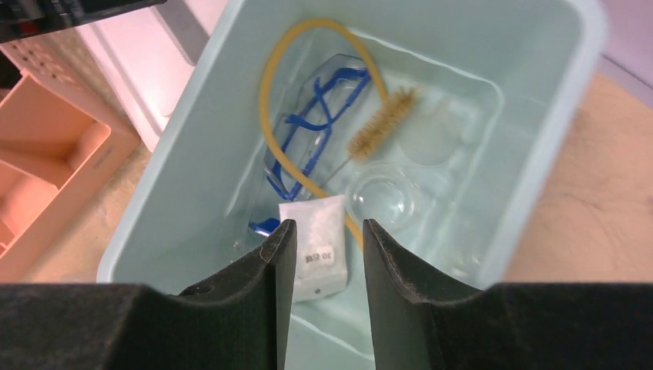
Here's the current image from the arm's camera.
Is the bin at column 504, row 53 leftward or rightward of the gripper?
Right.
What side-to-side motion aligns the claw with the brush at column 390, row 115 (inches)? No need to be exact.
Right by 2 inches.
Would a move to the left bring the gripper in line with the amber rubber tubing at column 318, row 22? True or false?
True.
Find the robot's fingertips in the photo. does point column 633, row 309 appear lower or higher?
Lower.
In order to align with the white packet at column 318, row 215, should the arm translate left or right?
Left.
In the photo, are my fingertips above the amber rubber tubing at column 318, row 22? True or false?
False.
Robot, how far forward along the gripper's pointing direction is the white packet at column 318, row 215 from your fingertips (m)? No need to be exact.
0.08 metres.
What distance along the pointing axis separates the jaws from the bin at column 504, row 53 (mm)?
149 millimetres.
